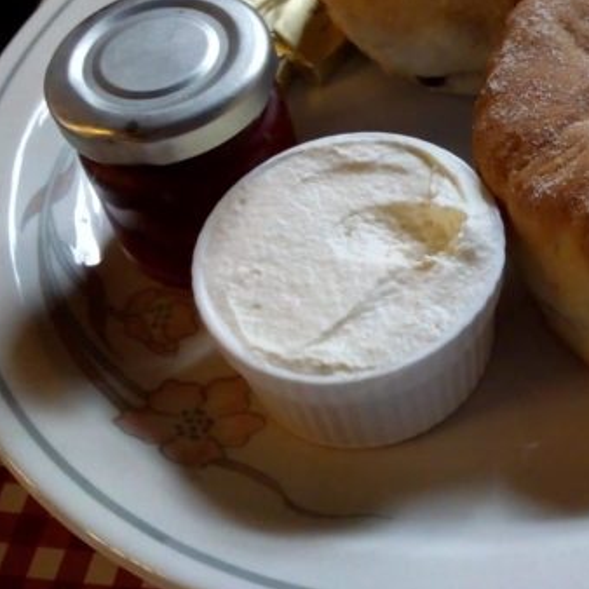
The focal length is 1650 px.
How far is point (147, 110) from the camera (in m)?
0.309
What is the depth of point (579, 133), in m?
0.302
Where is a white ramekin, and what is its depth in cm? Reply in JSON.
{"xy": [370, 391], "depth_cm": 29.2}
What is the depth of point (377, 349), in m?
0.293
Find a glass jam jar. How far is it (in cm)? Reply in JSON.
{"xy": [169, 114], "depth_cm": 30.9}
